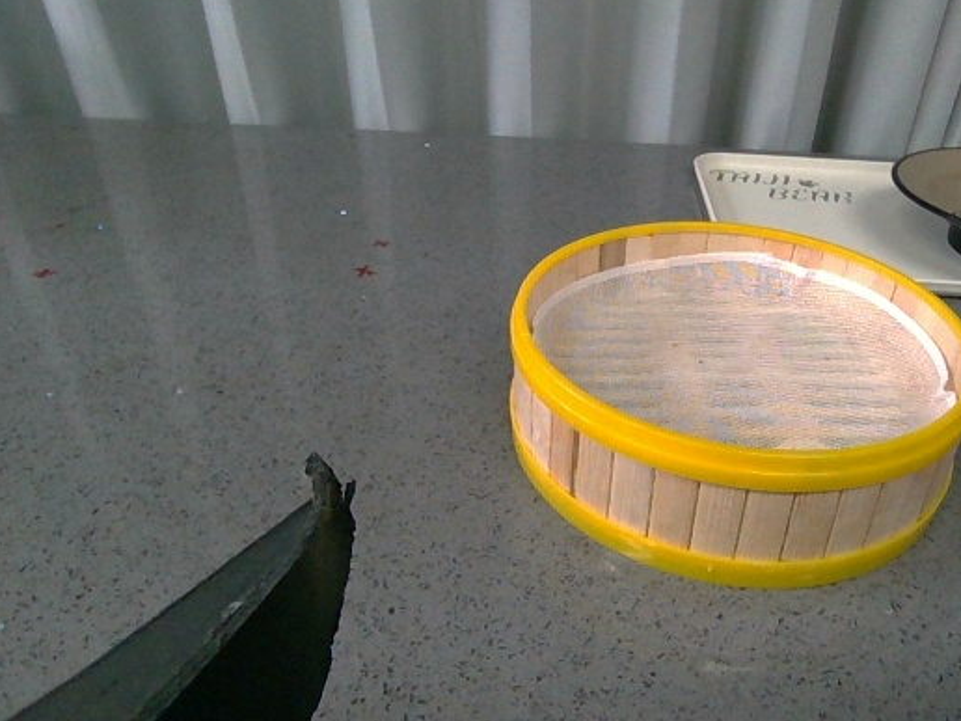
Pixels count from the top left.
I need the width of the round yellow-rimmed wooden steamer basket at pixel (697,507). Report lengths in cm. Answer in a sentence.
Measured across, the round yellow-rimmed wooden steamer basket at pixel (697,507) comes to 18.6 cm.

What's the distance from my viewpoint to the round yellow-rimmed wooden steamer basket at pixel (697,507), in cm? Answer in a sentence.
Seen from the camera, the round yellow-rimmed wooden steamer basket at pixel (697,507) lies at a depth of 28.1 cm.

